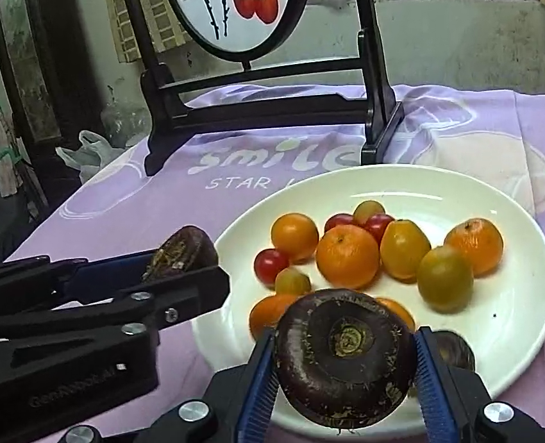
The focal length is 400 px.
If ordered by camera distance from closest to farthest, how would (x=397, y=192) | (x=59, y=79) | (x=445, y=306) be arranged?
(x=445, y=306), (x=397, y=192), (x=59, y=79)

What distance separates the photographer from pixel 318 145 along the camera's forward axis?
0.48 meters

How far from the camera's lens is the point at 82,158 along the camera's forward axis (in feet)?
4.10

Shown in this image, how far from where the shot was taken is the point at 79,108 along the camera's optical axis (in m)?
1.48

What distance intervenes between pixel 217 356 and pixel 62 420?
0.16 metres

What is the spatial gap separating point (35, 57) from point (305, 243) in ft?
5.28

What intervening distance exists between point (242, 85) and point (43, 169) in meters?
1.47

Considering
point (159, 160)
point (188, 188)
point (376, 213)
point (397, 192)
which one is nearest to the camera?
point (376, 213)

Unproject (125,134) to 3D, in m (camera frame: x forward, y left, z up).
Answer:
(1.521, 0.611, 0.351)

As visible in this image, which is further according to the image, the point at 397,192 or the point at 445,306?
the point at 397,192

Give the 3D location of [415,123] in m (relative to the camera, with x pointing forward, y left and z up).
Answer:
(0.468, -0.178, 0.127)

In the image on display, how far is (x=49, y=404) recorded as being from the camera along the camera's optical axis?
0.08 metres

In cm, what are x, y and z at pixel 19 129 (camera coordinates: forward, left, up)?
(164.1, 128.6, 45.7)

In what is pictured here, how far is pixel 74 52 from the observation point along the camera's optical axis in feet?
4.56

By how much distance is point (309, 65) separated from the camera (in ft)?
1.47

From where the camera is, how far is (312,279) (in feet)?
0.99

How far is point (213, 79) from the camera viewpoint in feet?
1.71

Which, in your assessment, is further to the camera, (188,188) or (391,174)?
(188,188)

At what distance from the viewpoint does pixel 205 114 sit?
576 millimetres

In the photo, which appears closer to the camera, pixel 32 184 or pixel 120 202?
pixel 120 202

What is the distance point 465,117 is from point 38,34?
1.55 metres

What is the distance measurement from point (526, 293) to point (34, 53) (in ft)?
5.80

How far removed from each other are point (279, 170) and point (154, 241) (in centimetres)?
16.0
